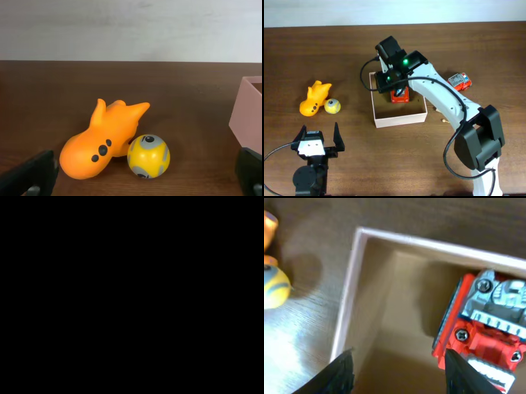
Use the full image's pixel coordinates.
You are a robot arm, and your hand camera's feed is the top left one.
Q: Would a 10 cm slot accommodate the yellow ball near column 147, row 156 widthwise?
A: yes
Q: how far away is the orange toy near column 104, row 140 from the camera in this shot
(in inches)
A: 10.1 in
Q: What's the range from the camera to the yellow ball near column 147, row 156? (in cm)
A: 23.4 cm
